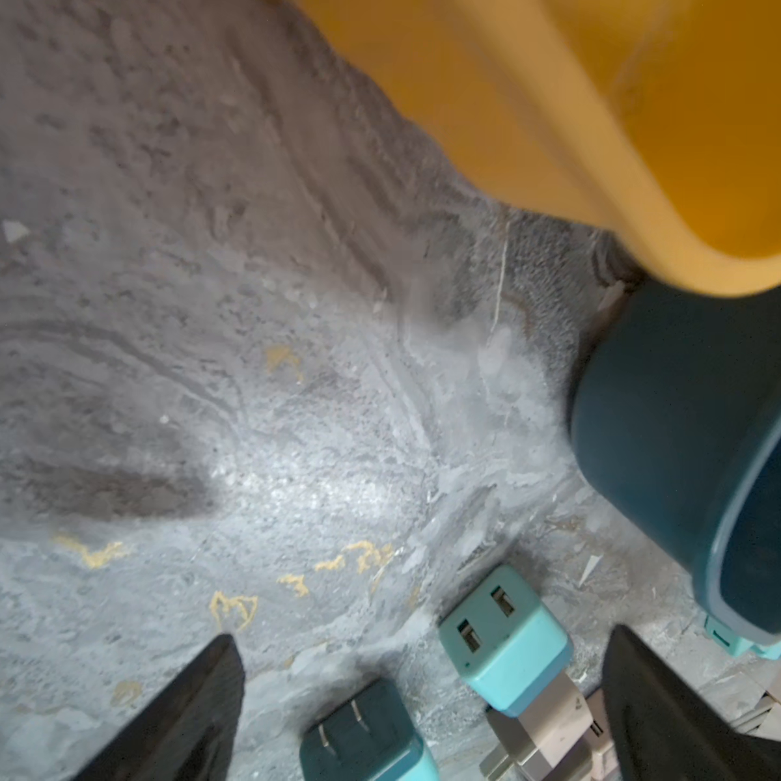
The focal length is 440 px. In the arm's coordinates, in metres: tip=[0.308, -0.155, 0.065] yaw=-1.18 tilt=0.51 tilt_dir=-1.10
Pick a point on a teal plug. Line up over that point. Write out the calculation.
Teal plug: pixel (505, 641)
Spot straight below the gripper: (344, 513)
Gap right in the picture ≈ 0.049 m
Gap up in the picture ≈ -0.058 m
Picture right, in the arm's axes = (cos(yaw), sin(yaw)) = (cos(-1.18), sin(-1.18)) = (0.381, -0.925)
Picture up, in the arm's axes = (-sin(yaw), cos(yaw)) = (0.925, 0.381)
Move = gap right × picture right + gap up × picture up = 0.049 × (0.381, -0.925) + (-0.058) × (0.925, 0.381) = (-0.035, -0.067) m
Target = tip + move = (0.308, -0.155) + (-0.035, -0.067) = (0.273, -0.222) m
Length of the move = √((-0.035)² + (-0.067)²) = 0.076 m
Lined up to begin with (within 0.02 m)? 0.076 ≥ 0.02, so no
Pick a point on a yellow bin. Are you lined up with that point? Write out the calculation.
Yellow bin: pixel (717, 128)
Spot straight below the gripper: (344, 513)
Gap right in the picture ≈ 0.085 m
Gap up in the picture ≈ 0.097 m
Picture right, in the arm's axes = (cos(yaw), sin(yaw)) = (cos(-1.18), sin(-1.18)) = (0.381, -0.925)
Picture up, in the arm's axes = (-sin(yaw), cos(yaw)) = (0.925, 0.381)
Move = gap right × picture right + gap up × picture up = 0.085 × (0.381, -0.925) + 0.097 × (0.925, 0.381) = (0.122, -0.042) m
Target = tip + move = (0.308, -0.155) + (0.122, -0.042) = (0.430, -0.197) m
Length of the move = √(0.122² + (-0.042)²) = 0.129 m
Lined up (within 0.02 m)? 0.129 ≥ 0.02, so no
